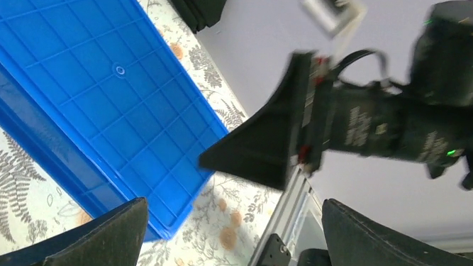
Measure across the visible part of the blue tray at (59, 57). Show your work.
Actual size ~ 20.7 cm
Edge pixels: (22, 146), (148, 19)
Size in pixels = sqrt((148 - 22)**2 + (146 - 19)**2) = 179 px
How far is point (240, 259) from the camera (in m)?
0.52
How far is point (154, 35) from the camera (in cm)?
38.1
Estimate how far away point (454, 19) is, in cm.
18.6
